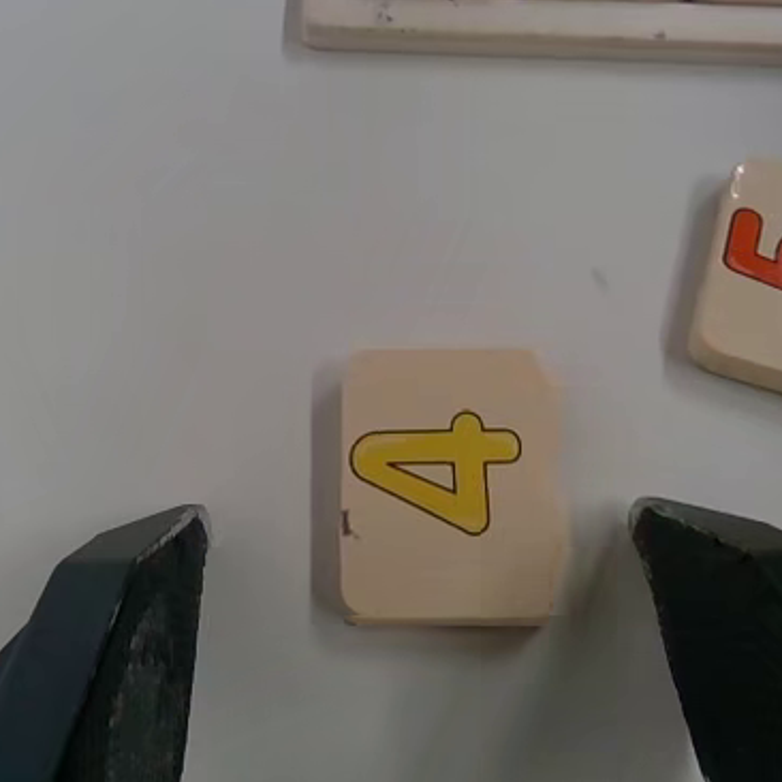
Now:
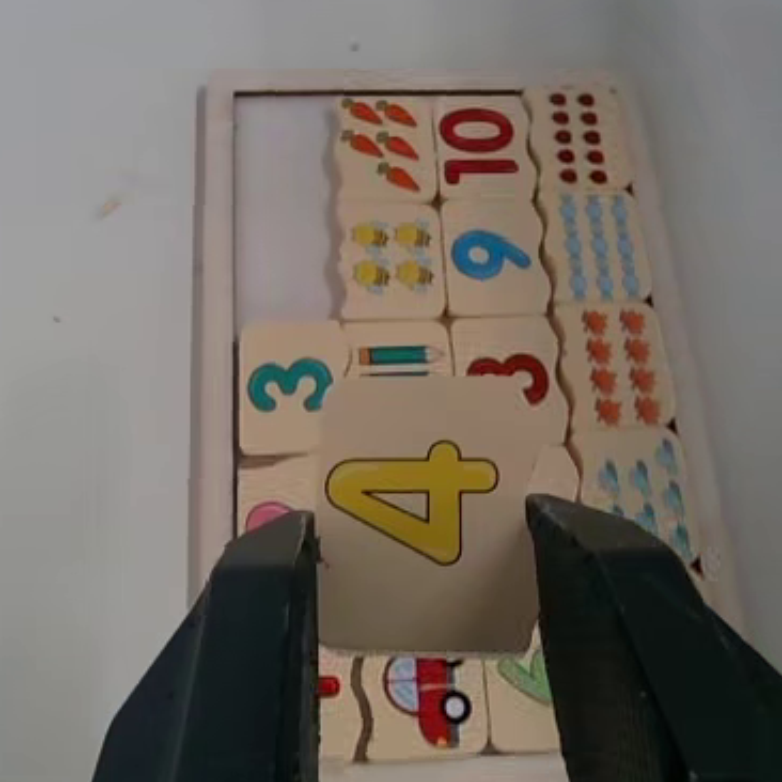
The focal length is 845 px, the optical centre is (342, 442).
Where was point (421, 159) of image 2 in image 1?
out of view
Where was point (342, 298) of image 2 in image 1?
out of view
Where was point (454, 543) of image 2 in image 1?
moved
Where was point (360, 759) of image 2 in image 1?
out of view
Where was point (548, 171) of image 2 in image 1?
out of view
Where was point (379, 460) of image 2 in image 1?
moved
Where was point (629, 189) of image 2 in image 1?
out of view
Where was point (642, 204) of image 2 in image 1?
out of view
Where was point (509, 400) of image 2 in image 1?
moved
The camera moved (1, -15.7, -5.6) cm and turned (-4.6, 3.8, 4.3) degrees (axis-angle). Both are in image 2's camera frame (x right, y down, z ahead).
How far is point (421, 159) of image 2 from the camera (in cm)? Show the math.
In image 1: out of view, so can't triangulate
Depth ~ 23.7 cm
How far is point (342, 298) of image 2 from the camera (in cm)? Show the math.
In image 1: out of view, so can't triangulate
Depth ~ 22.3 cm
